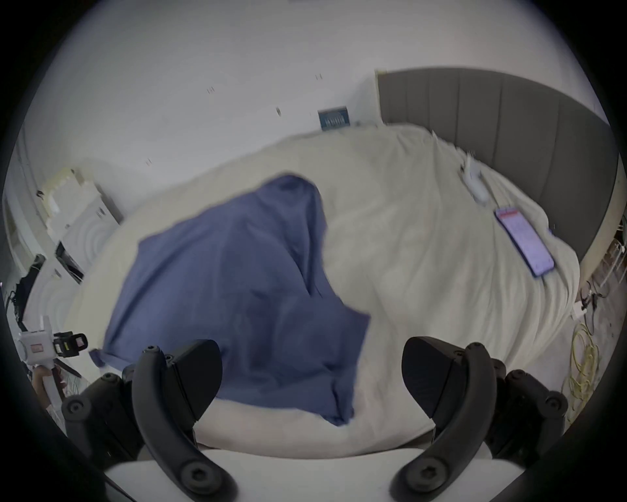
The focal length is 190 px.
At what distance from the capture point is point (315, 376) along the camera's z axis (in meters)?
0.175

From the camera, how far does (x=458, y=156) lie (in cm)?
37.1

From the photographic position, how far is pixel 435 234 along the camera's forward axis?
26.3 cm

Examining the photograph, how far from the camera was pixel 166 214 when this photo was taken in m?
0.603

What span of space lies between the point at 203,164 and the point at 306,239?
112.9 cm

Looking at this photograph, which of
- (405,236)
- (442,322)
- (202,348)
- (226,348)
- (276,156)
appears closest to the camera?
(202,348)

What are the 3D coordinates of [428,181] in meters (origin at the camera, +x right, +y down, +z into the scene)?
(0.257, -0.156, 0.347)

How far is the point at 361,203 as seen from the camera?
34.9cm

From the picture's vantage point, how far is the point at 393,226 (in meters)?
0.296

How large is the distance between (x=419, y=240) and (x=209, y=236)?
16.27 inches

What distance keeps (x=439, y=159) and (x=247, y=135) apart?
3.330 feet

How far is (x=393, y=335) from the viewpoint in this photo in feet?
0.619

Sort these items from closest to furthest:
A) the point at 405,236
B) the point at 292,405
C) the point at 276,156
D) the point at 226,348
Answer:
the point at 292,405
the point at 226,348
the point at 405,236
the point at 276,156

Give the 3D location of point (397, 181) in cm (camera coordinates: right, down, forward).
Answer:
(18.8, -15.7, 37.0)

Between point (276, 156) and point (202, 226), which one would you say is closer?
point (202, 226)

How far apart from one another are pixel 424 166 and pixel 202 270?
0.559m

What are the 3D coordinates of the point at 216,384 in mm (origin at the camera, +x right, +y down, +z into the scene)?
(-51, 68, 71)

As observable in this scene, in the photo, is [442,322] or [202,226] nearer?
[442,322]

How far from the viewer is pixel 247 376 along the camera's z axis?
0.601 feet

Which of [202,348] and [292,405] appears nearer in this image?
[202,348]

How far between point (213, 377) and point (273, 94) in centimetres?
120.0

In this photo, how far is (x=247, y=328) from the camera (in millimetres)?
218

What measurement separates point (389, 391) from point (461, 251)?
0.225 meters
